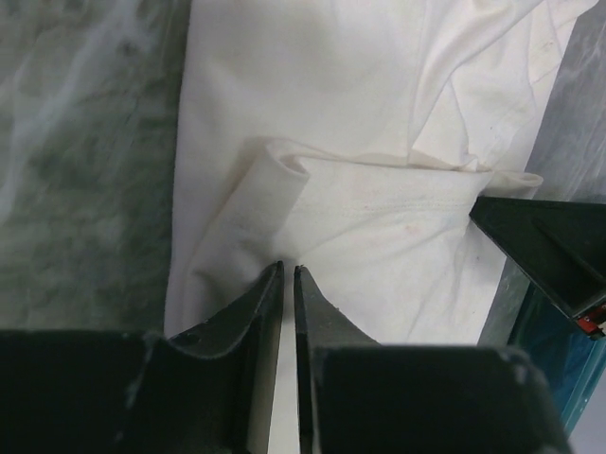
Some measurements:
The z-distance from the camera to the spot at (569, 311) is 189 millimetres.
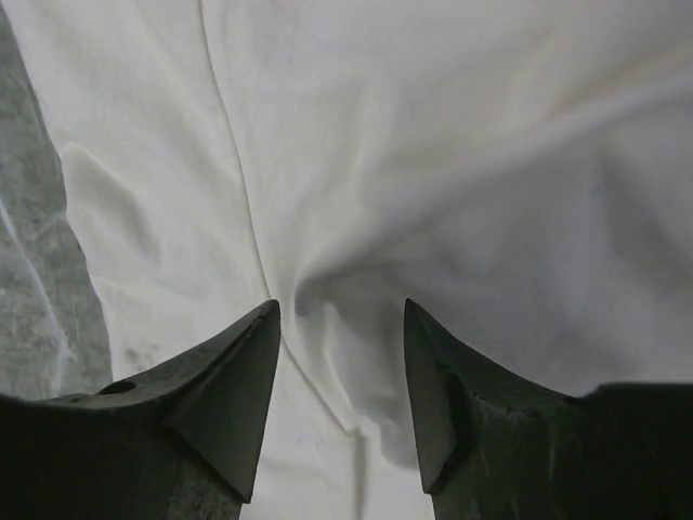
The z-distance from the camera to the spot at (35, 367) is 250 millimetres.
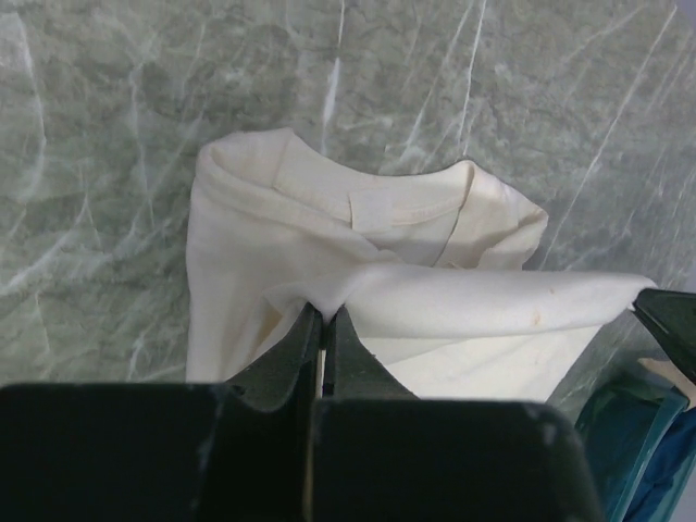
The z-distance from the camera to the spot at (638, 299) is 273 millimetres.
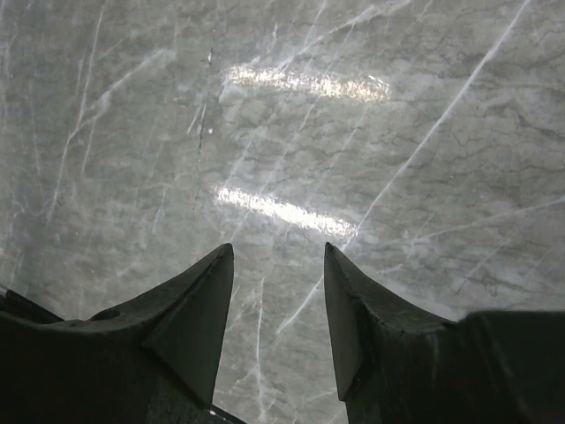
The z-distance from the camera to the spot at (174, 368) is 76 millimetres.
